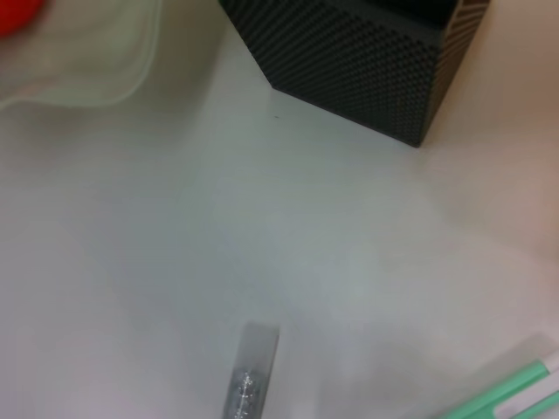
Report the depth value at the pen holder at (349, 52). Approximately 15.3 cm
Say whether the glue at (507, 394) is located less than 10 cm from the camera that shot this. Return a boolean. False
What's the depth of the surface at (57, 349) in this frame? Approximately 23.7 cm
What's the range from the camera to the surface at (161, 304)? Approximately 23.1 cm
